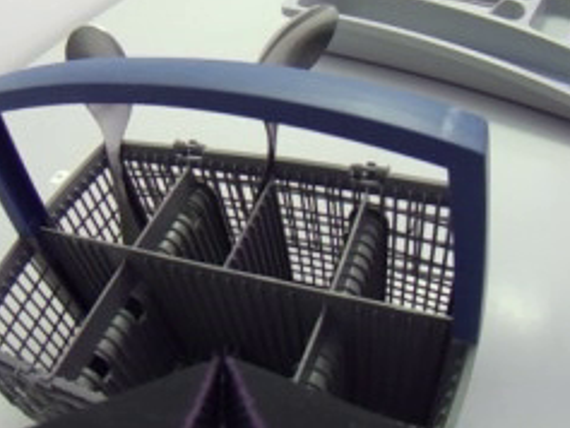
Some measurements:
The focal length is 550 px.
**Check whether pixel (265, 102) lies at a greater depth than pixel (364, 157). Reply YES or NO.**
NO

**For pixel (535, 109) and pixel (530, 287), whose distance to the camera is larger? Reply in plain English.**
pixel (535, 109)

**Straight-line distance, pixel (265, 102) to pixel (530, 287)? Reply in plain English.**
Roughly 26.9cm.

**From the camera's viewpoint, is pixel (220, 68) closer in than pixel (503, 104)? Reply YES or NO.**
YES

**Using depth, how far is pixel (535, 109) from pixel (503, 104)? Reply in plain English.**
I'd say 3.1cm.

